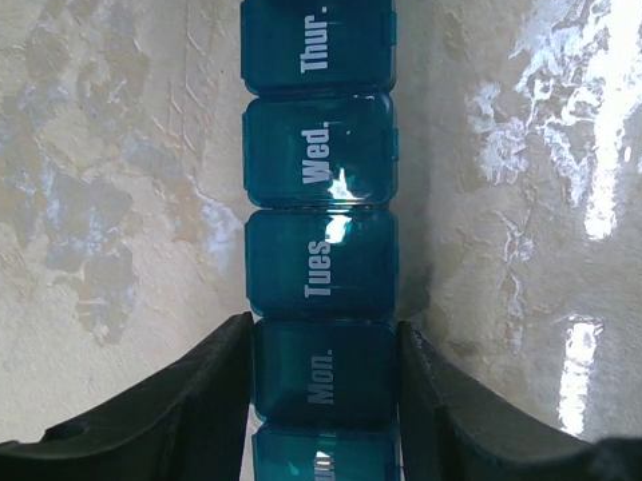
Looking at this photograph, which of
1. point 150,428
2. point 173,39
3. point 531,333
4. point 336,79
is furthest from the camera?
point 173,39

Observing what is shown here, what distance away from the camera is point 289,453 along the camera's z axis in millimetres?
138

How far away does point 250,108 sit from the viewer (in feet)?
0.444

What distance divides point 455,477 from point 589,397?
0.102 metres

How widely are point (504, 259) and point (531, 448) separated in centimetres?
9.6

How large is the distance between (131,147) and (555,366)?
15.6 centimetres

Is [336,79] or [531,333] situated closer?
[336,79]

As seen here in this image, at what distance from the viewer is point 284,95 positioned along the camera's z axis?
0.441 ft

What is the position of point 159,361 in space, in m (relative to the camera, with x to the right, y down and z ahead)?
(-0.057, 0.043, 0.189)

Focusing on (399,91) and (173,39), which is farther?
(173,39)

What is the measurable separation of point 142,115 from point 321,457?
0.126 m

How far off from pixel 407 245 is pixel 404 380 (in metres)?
0.048

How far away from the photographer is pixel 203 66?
0.174 metres

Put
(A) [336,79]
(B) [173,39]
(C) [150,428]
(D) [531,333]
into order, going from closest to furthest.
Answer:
(C) [150,428] → (A) [336,79] → (D) [531,333] → (B) [173,39]

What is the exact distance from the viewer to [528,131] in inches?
5.77

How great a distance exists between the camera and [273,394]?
0.456 feet

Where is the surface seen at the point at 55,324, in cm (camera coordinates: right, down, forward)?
(-9.9, 3.1, 20.1)

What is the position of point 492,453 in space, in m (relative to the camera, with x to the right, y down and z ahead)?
(0.020, 0.024, 0.057)

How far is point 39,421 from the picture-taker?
0.208 metres

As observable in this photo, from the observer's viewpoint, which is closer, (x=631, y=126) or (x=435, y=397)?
(x=435, y=397)

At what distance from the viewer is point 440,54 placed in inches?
5.98

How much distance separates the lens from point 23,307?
0.205 meters

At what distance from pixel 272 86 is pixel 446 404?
8.8 centimetres
